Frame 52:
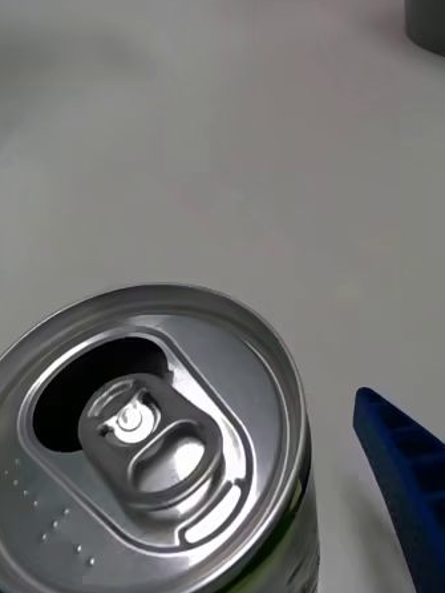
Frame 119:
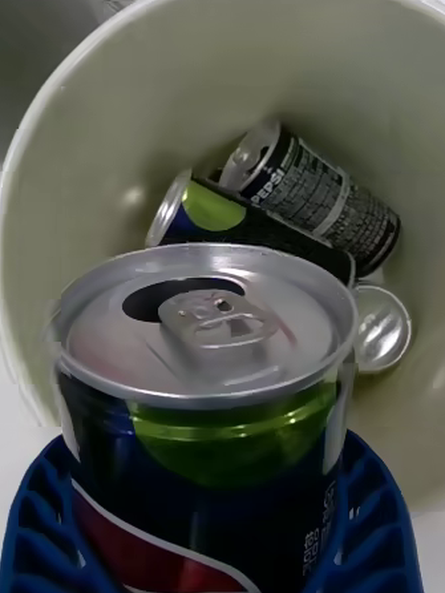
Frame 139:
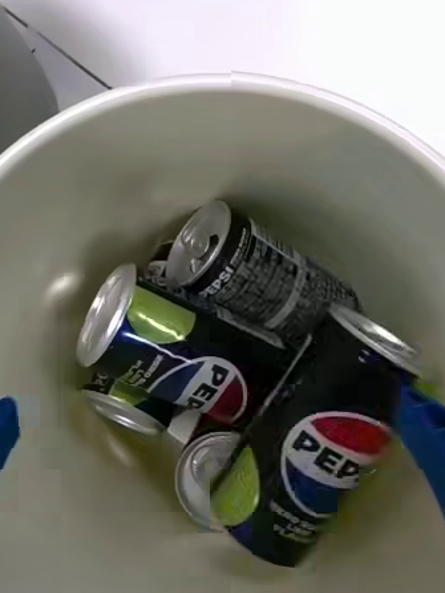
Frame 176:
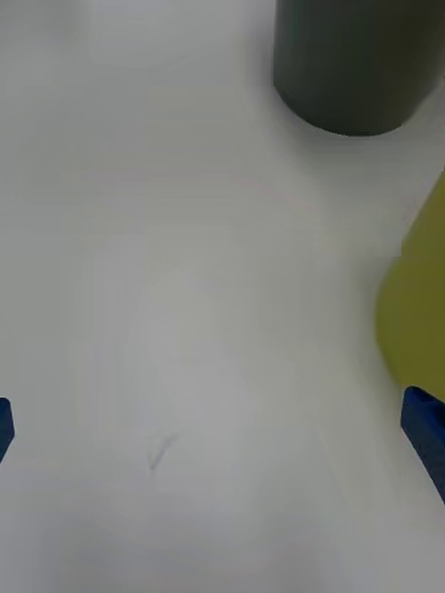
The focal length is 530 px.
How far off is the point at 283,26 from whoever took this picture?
0.435m

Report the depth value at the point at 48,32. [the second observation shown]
0.299m

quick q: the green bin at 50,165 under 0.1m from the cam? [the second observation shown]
no

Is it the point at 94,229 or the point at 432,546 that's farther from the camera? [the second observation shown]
the point at 432,546

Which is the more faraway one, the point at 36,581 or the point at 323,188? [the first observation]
the point at 323,188

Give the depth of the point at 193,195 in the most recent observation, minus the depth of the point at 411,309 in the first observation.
0.244m

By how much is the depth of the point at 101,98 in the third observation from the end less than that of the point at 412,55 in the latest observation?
0.167m

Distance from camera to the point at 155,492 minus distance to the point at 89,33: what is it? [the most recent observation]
-0.155m

